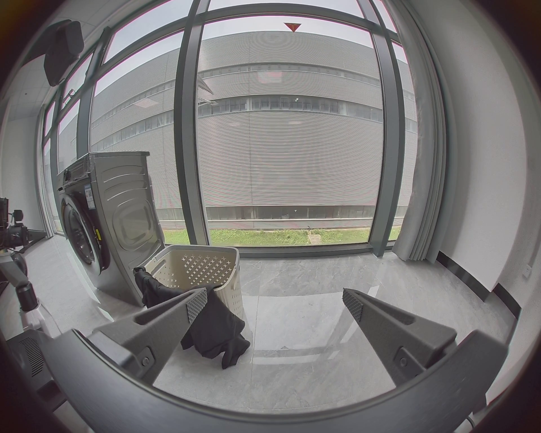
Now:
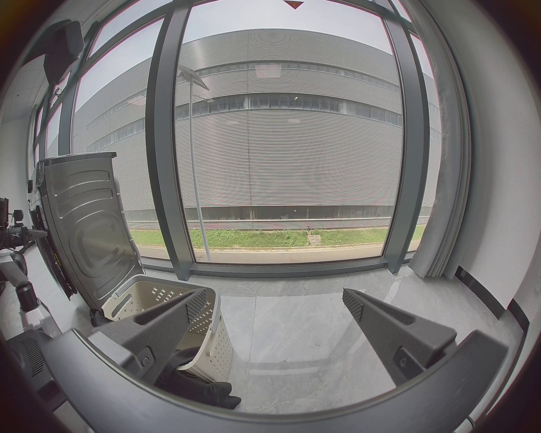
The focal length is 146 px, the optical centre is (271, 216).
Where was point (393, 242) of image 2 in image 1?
[377, 230]
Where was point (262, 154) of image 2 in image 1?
[266, 158]
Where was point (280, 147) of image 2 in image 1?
[280, 152]
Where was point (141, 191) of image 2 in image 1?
[163, 187]
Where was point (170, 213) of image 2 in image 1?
[191, 204]
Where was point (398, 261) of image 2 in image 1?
[381, 245]
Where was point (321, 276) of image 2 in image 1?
[314, 257]
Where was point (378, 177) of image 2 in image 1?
[361, 175]
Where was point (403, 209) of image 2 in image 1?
[384, 201]
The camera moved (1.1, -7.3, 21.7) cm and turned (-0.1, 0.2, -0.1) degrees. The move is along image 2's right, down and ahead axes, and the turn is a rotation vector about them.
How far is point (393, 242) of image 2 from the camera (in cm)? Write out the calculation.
In image 1: (377, 230)
Lens distortion: too large to triangulate
Depth: about 85.2 cm
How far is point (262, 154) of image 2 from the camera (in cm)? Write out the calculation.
In image 1: (266, 158)
Lens distortion: small
Without the rotation = (266, 158) rotated by (0.1, -0.2, 0.1) degrees = (266, 158)
Shift in x = 266 - 262 = 4 px, too small to triangulate
Depth: about 73.5 cm
